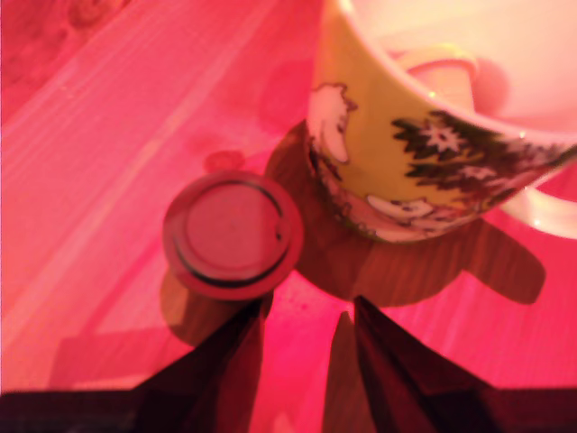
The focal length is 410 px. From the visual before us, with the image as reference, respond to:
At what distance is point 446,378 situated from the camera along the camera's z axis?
8.2cm

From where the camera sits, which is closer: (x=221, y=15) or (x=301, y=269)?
(x=301, y=269)

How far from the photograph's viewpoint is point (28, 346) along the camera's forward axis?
0.125 metres

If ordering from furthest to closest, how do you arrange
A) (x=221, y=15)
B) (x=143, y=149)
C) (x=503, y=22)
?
(x=221, y=15), (x=143, y=149), (x=503, y=22)

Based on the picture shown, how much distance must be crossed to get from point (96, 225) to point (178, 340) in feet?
0.160

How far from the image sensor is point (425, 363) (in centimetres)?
8.8

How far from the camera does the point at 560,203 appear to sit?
0.438 feet

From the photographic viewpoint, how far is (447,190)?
4.03 inches

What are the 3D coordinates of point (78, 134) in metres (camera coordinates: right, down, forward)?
(-0.078, -0.031, 0.154)

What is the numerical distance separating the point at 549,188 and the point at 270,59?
0.432 ft

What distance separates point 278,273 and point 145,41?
127 mm

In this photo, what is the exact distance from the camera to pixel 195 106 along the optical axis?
0.544 feet

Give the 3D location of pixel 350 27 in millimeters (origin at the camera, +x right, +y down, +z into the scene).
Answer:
(13, -39, 85)

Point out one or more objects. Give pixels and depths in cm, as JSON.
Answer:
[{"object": "capsule", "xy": [233, 234], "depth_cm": 10.5}, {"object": "table", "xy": [108, 135], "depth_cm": 15.6}]

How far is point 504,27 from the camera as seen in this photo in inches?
5.09

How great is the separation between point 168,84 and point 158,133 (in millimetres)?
24

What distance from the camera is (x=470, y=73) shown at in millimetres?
138
